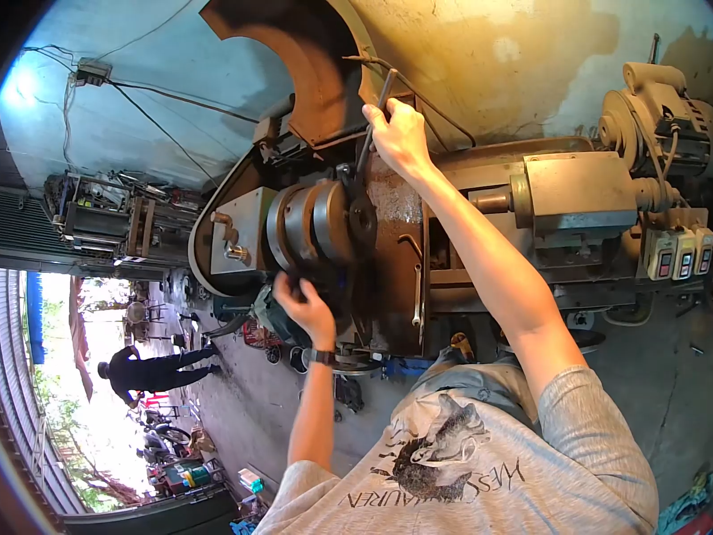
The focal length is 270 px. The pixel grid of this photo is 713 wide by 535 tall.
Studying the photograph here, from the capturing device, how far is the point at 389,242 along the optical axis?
2.079ft

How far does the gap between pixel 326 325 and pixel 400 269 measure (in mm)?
234

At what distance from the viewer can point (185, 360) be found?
2.208 meters

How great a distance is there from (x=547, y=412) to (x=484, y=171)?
1.653ft

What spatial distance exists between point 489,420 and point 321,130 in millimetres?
614

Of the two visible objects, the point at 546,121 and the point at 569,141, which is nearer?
the point at 569,141

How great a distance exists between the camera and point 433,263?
59.1 centimetres

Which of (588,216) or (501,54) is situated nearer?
(588,216)

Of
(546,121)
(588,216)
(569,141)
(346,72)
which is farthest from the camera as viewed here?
(546,121)

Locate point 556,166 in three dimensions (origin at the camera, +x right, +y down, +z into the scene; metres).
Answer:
(0.246, -0.129, 0.257)

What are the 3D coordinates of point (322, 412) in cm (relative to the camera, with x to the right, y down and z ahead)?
(-5.9, 23.4, 39.7)

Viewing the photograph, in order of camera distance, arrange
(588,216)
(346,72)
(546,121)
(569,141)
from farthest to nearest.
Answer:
(546,121) → (569,141) → (346,72) → (588,216)

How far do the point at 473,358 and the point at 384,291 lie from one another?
2.814 feet

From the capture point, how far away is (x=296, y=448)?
1.184ft

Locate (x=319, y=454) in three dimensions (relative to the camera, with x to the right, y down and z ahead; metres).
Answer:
(-0.066, 0.294, 0.357)

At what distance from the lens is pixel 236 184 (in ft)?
2.476

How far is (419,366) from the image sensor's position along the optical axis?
51.32 inches

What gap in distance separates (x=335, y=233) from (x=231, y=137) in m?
1.070

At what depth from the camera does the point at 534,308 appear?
23.8 centimetres

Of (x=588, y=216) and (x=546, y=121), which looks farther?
(x=546, y=121)

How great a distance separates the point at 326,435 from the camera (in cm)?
38.5

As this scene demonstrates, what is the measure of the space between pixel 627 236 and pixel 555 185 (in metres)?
0.264

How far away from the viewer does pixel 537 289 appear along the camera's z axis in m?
0.244
